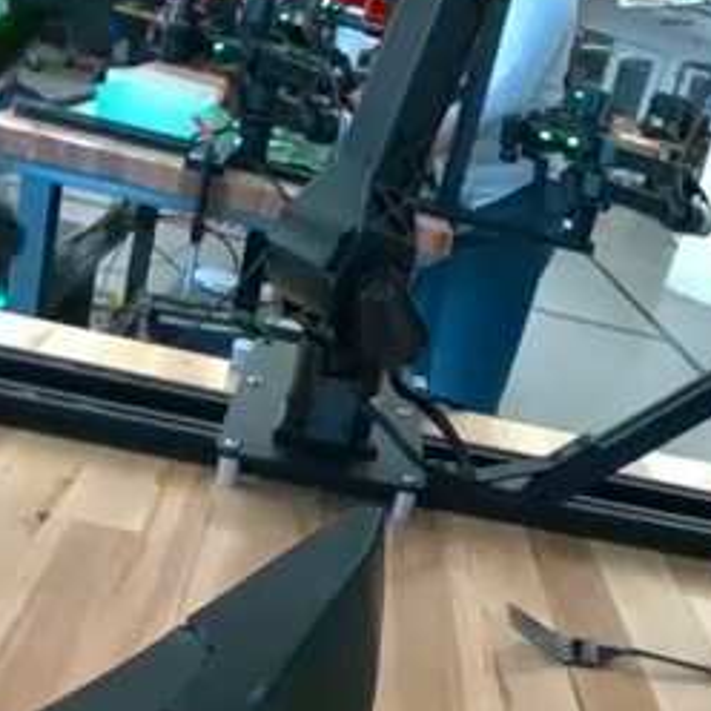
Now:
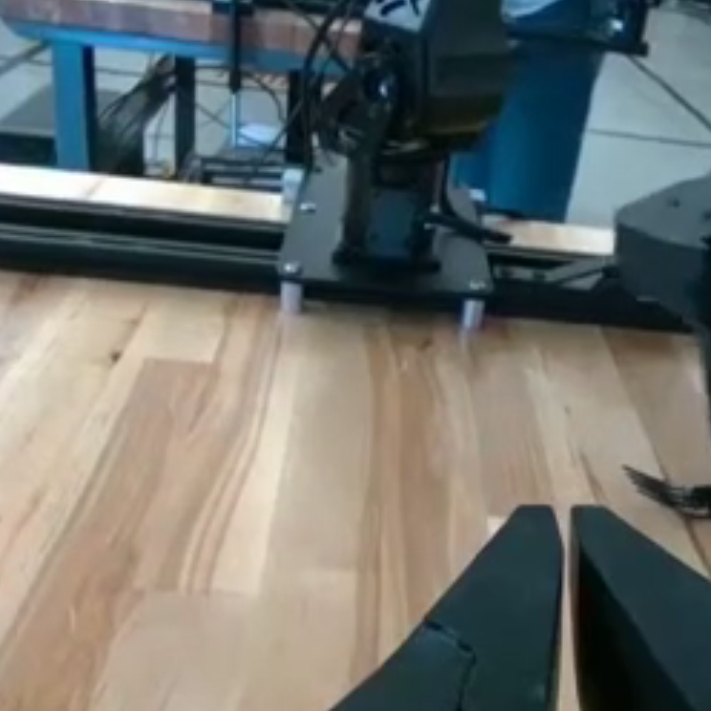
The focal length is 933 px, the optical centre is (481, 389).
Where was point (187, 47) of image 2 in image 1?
[155, 197]
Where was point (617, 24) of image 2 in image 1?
[568, 223]
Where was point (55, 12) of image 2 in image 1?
[31, 150]
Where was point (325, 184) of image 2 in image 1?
[273, 358]
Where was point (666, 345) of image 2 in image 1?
[586, 552]
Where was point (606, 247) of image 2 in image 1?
[540, 449]
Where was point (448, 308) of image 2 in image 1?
[380, 497]
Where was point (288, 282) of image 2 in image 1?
[226, 456]
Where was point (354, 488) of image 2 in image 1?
hidden
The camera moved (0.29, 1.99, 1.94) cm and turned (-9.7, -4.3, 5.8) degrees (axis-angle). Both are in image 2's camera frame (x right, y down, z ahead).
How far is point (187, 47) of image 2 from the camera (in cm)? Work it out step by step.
In image 1: (155, 197)
Lens distortion: small
With the camera's turn undone = (155, 197) rotated by (9.7, 4.3, -5.8) degrees = (192, 64)
Parallax in y = 64 − 47 = 17 px
Pixels from centre = 64 − 389 = -325 px
Depth = (focal length × move down − pixels from centre × move ahead) / parallax = (933 × 1.99 − (-325) × 1.94) / 17 = (1856.67 − (-630.5)) / 17 = 2487.17 / 17 = 146.3 cm
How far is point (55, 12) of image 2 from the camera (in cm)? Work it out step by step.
In image 1: (31, 150)
Lens distortion: small
With the camera's turn undone = (31, 150) rotated by (9.7, 4.3, -5.8) degrees = (63, 30)
Parallax in y = 30 − 12 = 18 px
Pixels from centre = 30 − 389 = -359 px
Depth = (focal length × move down − pixels from centre × move ahead) / parallax = (933 × 1.99 − (-359) × 1.94) / 18 = (1856.67 − (-696.46)) / 18 = 2553.13 / 18 = 141.8 cm
